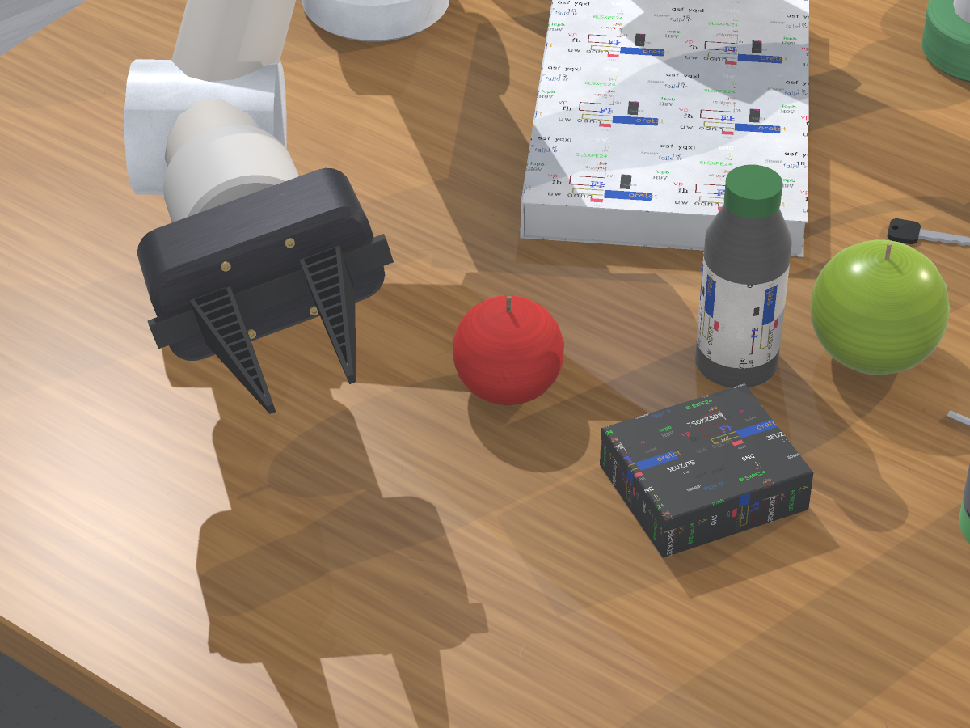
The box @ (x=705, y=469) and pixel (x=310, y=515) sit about 0.21 meters from each other.
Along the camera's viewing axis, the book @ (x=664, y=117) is 1.41 meters out.
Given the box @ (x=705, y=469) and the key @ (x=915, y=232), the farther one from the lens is the key.
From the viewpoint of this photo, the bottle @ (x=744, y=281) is 1.22 meters away.
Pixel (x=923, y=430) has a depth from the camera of 1.25 meters.
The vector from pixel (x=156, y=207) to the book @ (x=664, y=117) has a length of 0.32 meters.
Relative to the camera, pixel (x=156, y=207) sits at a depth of 1.39 meters.
